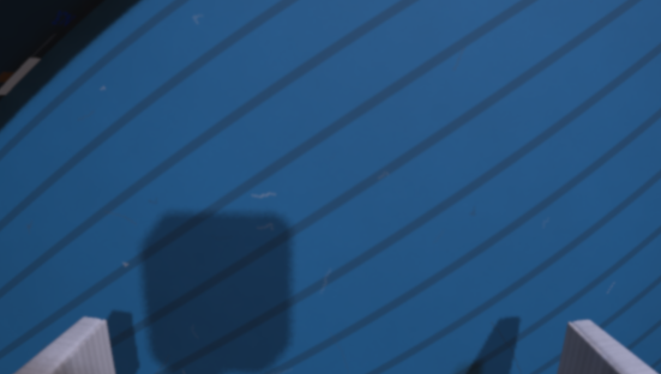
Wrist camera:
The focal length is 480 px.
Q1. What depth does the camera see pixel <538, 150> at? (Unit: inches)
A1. 4.3 in

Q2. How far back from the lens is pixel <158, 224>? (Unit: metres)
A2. 0.113 m

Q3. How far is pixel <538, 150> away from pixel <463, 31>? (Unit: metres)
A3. 0.034 m

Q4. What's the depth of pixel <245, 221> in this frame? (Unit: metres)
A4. 0.113 m

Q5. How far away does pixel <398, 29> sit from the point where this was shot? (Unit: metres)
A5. 0.104 m

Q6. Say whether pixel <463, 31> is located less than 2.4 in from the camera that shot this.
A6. Nope

